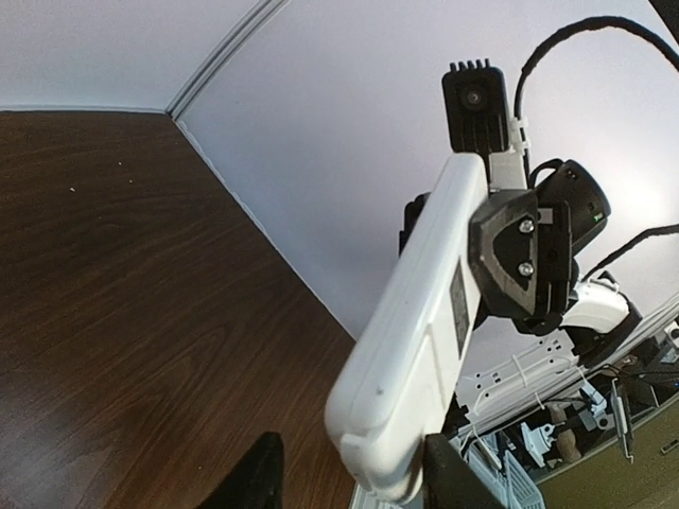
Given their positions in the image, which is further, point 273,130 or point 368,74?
point 273,130

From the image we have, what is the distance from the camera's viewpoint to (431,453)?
80mm

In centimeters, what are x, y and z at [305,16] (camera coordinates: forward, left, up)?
(58.7, 8.7, 49.1)

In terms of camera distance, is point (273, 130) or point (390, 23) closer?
point (390, 23)

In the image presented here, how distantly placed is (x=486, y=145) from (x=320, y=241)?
545 mm

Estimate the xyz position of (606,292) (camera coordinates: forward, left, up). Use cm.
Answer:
(36.2, -31.7, -3.4)

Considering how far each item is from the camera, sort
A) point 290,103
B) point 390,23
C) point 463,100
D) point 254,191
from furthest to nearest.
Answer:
point 254,191 → point 290,103 → point 390,23 → point 463,100

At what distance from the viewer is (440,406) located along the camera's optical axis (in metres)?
0.100

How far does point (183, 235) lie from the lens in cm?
47.9

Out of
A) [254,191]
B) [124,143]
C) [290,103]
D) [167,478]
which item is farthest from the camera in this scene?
[254,191]

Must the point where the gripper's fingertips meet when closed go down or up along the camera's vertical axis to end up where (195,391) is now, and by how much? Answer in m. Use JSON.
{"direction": "down", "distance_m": 0.083}

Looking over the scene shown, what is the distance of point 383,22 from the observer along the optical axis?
1.848ft

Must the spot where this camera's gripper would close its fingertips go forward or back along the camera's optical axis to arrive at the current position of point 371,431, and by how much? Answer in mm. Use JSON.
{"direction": "back", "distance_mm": 26}

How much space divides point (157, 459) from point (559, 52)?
84.0 centimetres

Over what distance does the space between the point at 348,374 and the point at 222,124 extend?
2.419 feet

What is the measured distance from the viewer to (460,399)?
19.39 inches

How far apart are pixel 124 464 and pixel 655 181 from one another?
0.922 metres

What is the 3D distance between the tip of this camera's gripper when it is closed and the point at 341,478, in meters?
0.406

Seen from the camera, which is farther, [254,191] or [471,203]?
[254,191]

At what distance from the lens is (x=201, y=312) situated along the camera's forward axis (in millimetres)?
423

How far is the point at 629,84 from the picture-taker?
1.578 feet

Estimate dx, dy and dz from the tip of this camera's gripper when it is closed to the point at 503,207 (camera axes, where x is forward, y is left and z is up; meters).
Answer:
(0.044, -0.063, 0.077)

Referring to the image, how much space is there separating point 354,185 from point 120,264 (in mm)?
440

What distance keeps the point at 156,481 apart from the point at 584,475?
3.091 m

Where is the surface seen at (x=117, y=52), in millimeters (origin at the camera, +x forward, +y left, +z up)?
(420, 371, 340)

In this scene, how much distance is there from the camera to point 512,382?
0.467 meters

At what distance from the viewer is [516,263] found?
0.520 feet
